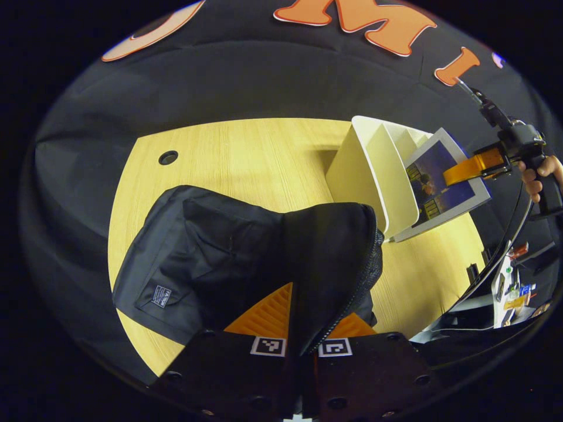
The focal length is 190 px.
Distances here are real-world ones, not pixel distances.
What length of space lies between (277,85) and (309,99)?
0.115 m

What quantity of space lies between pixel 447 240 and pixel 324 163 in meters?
0.483

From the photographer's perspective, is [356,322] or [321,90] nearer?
[356,322]

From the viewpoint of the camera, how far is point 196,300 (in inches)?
9.01

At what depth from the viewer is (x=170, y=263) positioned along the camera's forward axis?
9.77 inches

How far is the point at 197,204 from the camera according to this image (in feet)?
0.982

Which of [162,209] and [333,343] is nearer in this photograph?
[333,343]

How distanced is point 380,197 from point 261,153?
1.064ft

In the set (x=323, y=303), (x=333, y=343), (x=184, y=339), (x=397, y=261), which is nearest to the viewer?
(x=333, y=343)

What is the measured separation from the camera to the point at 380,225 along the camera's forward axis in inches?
10.58

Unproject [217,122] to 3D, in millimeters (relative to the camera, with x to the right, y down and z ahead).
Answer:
(-208, -314, 508)

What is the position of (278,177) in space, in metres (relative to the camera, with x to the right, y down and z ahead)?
(-0.007, -0.090, 0.436)

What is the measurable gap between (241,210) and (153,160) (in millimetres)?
364

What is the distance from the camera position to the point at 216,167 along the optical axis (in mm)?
430

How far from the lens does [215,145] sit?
0.465 m

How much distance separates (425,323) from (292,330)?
0.498 metres

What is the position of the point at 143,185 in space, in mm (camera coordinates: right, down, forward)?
(-359, -76, 385)

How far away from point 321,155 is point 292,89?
238 mm

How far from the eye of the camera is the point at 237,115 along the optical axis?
493 mm

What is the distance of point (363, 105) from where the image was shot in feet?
1.484

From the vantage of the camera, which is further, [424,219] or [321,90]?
[321,90]

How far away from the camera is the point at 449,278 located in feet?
1.164

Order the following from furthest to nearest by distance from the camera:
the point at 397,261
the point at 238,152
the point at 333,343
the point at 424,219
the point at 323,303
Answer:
the point at 238,152, the point at 397,261, the point at 424,219, the point at 323,303, the point at 333,343
